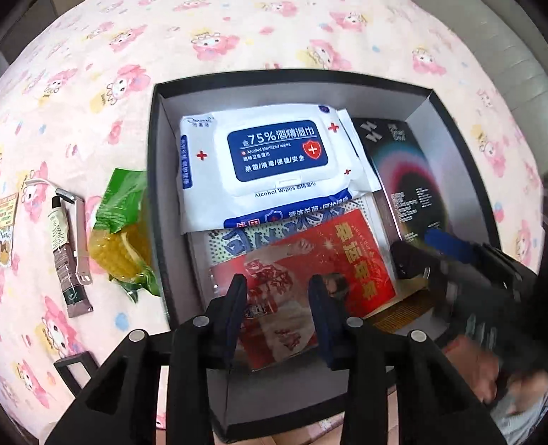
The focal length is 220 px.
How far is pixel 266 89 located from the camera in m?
0.152

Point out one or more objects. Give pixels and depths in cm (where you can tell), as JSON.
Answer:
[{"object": "black screen protector box", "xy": [405, 171], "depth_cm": 20.7}, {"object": "white alcohol wipes pack", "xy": [266, 168], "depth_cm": 15.9}, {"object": "black clip", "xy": [73, 366]}, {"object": "red packet", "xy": [312, 263], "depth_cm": 16.3}, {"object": "metal nail clipper", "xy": [78, 232]}, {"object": "brown sachet", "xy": [66, 256]}]

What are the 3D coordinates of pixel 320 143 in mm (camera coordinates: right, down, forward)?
(38, -65, 168)

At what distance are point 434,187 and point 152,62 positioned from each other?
0.419 meters

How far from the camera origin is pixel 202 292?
153 millimetres

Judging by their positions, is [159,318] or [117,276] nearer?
[117,276]

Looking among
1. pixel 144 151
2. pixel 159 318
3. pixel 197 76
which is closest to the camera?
pixel 197 76

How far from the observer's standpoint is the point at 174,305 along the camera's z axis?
0.320 feet

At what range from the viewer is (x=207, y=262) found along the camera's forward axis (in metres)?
0.159

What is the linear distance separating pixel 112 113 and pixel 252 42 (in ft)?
0.760

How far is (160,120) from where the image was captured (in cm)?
12.9

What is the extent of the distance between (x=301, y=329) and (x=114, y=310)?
184 millimetres

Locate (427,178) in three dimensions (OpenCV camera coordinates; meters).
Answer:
(0.186, -0.054, 0.214)

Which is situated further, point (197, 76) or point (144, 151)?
point (144, 151)

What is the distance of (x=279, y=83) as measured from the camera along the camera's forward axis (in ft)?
0.490

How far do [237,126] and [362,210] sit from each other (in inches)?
5.11

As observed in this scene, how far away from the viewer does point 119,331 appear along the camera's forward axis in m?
0.162

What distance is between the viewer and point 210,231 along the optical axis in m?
0.165
